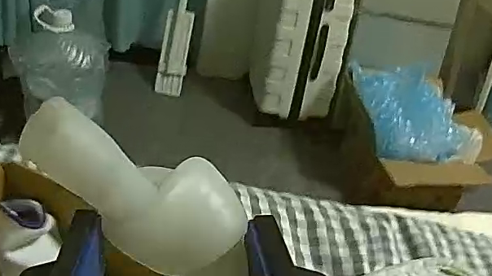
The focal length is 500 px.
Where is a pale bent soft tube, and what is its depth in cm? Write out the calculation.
Pixel: (182, 224)
Edge pixels: (133, 258), (230, 185)
Size in the image = sqrt((230 - 133)**2 + (258 - 185)**2) = 121 px
True size ~ 2.9 cm
Distance = focal length * true size / size in the image = 500 * 2.9 / 121 = 12.0 cm
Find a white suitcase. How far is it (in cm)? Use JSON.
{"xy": [304, 6], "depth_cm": 163.8}
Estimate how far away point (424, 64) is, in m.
1.670
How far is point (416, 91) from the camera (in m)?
1.417
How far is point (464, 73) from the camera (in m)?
1.864
